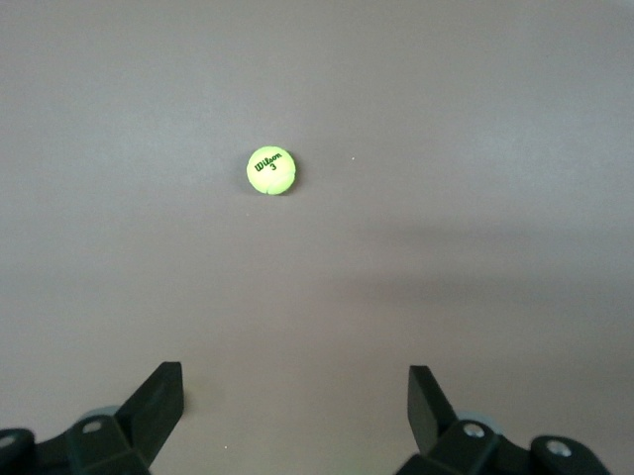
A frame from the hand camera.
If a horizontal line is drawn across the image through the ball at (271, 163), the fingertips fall below it.
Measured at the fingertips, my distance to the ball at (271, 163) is 404 mm.
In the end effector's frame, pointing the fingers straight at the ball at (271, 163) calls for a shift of 56 mm left and 137 mm up.
